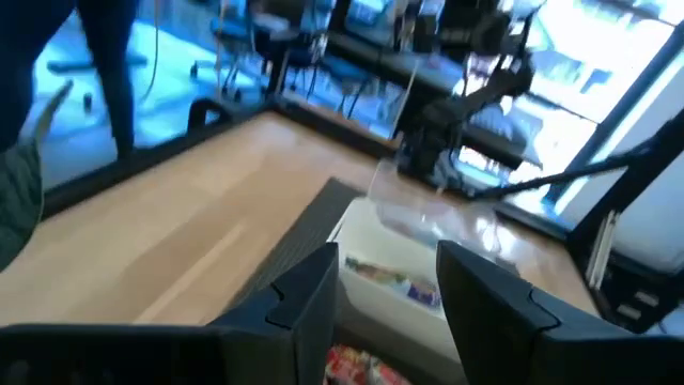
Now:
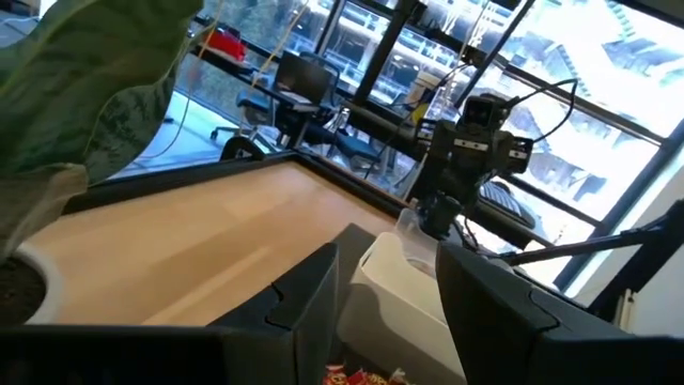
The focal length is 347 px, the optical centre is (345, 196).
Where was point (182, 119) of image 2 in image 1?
[155, 57]
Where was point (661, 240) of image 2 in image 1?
[647, 162]
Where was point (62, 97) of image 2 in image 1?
out of view
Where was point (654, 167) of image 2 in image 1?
[664, 56]
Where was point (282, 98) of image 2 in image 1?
[257, 27]
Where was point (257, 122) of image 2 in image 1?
[237, 50]
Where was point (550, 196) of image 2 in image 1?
[550, 100]
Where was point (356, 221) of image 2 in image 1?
[337, 174]
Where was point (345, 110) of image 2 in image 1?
[322, 41]
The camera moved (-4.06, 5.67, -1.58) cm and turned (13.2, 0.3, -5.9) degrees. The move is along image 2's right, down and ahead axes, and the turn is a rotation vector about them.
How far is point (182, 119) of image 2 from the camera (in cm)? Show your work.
Match in image 1: (155, 57)
Lens distortion: small
Without the rotation = (155, 57) rotated by (-13.2, -0.3, 5.9) degrees = (176, 126)
Shift in y = 126 - 119 = 7 px, too small to triangulate
Depth by eye ~ 328.6 cm
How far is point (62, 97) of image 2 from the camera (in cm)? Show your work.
Match in image 1: out of view, so can't triangulate
Depth by eye ~ 10.0 cm
